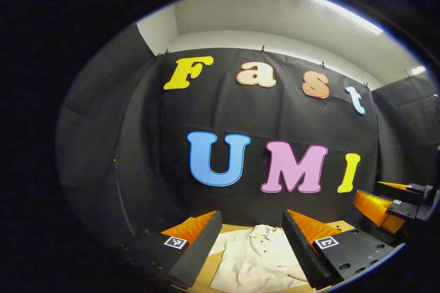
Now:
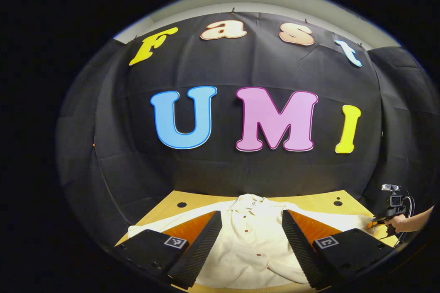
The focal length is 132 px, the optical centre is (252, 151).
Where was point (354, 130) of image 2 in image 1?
[354, 173]
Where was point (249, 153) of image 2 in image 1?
[270, 193]
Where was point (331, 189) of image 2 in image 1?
[332, 220]
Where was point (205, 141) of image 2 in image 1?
[235, 182]
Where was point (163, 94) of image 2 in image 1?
[200, 133]
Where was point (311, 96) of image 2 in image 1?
[322, 149]
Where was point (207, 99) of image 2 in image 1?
[241, 147]
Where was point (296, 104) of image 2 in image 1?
[311, 156]
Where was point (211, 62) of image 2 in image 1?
[247, 112]
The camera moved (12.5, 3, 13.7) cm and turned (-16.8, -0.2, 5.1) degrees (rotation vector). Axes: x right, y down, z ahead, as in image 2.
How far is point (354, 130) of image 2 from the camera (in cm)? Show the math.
Match in image 1: (354, 173)
Lens distortion: too large to triangulate
Depth by eye ≈ 55.2 cm
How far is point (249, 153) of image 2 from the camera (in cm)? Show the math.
Match in image 1: (270, 193)
Lens distortion: too large to triangulate
Depth by eye ≈ 58.7 cm
